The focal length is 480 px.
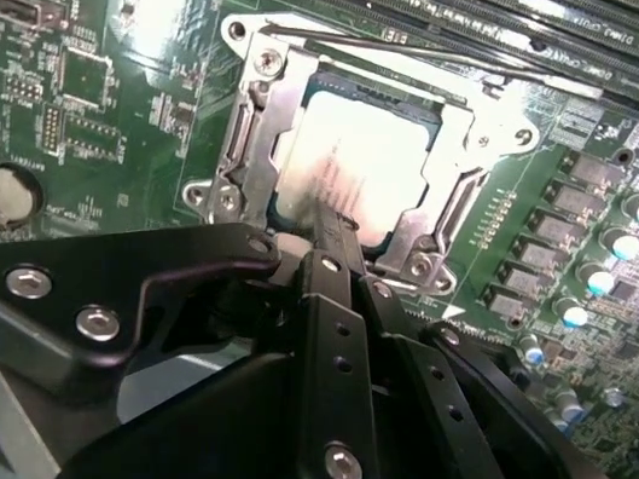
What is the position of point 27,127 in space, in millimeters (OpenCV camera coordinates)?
(-104, -40, 165)

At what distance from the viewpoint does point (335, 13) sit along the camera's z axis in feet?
0.473

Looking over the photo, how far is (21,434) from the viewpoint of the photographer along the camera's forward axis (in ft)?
0.202

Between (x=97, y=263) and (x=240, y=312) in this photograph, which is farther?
(x=240, y=312)

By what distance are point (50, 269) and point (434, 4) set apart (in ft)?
0.410

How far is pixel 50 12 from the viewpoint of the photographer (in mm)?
143

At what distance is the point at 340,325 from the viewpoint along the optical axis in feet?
0.306

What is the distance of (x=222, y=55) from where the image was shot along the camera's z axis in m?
0.152

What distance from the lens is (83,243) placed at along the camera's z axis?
0.081 m

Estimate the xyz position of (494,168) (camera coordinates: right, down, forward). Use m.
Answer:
(0.057, -0.023, 0.161)

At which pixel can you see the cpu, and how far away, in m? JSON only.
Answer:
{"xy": [361, 169], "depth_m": 0.156}

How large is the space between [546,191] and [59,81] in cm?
16.7

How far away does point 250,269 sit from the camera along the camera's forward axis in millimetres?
103

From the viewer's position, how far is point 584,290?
176mm

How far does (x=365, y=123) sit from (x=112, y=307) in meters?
0.101

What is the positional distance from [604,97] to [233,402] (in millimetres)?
142

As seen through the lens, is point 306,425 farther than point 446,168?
No

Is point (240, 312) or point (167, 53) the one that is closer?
point (240, 312)
